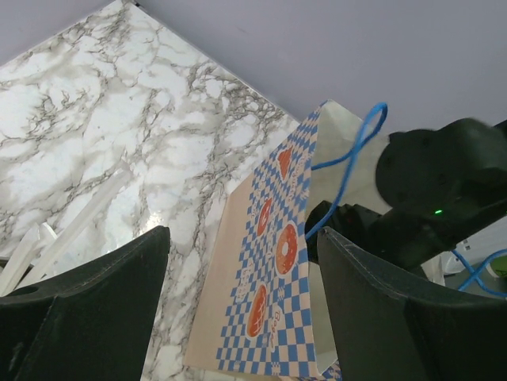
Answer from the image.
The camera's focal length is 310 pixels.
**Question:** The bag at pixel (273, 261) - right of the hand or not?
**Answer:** yes

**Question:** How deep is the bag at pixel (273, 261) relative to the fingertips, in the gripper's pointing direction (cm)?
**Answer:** 5.9

